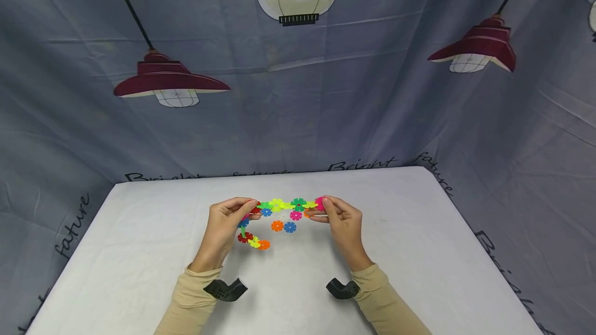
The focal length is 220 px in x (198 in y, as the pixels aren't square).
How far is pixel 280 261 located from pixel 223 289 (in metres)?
0.179

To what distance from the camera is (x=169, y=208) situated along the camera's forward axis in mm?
616

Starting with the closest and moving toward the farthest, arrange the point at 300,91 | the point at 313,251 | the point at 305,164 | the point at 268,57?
the point at 268,57, the point at 300,91, the point at 313,251, the point at 305,164

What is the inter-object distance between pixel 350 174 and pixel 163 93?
56.0 centimetres

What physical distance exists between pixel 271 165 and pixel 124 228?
0.428 meters

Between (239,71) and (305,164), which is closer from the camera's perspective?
(239,71)

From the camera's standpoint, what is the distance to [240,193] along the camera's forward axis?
2.187ft

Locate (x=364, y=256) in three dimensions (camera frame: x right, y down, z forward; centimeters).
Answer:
(13.3, 18.4, 40.8)

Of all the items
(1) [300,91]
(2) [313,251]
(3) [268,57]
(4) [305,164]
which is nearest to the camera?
(3) [268,57]

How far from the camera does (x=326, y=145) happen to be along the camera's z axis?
60.1 cm

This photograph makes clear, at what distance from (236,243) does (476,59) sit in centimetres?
71.9

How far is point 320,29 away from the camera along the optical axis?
0.367 meters

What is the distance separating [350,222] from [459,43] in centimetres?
46.4

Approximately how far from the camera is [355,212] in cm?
41.1

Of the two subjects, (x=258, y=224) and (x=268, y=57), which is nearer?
(x=268, y=57)

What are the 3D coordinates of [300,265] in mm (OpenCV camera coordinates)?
(17, 255, 515)

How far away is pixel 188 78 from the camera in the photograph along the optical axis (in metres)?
0.394

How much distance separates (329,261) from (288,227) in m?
0.136

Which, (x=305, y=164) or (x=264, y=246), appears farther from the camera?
(x=305, y=164)

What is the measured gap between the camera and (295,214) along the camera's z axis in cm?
60.2

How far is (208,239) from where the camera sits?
0.387m

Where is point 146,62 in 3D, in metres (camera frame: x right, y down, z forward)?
(-0.245, -0.195, 0.366)

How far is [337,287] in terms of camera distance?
0.408 meters
